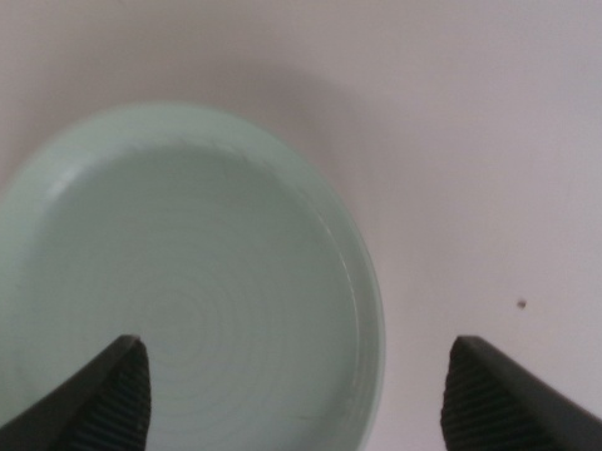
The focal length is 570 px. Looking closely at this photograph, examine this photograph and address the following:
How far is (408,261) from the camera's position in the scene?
0.797ft

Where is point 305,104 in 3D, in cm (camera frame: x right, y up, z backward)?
(0.2, 5.3, -24.9)

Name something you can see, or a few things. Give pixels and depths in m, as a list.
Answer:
- mint green bowl (173, 276): 0.251 m

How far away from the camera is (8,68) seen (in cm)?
27.5

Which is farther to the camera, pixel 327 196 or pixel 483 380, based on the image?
pixel 327 196

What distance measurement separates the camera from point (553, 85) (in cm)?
23.8

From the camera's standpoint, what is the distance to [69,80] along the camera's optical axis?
270 mm

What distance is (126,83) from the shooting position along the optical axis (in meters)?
0.27

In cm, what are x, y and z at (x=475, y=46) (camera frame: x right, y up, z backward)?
(7.3, 7.5, -24.5)

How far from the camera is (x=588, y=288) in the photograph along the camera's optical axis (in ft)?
0.75

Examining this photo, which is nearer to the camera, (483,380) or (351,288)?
(483,380)

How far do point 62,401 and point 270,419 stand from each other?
164 millimetres

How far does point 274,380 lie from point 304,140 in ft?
0.34

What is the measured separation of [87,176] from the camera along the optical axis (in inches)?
9.86

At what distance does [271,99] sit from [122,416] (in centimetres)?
17.6

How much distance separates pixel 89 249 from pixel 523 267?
18.5cm

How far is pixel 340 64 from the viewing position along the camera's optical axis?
0.826 ft
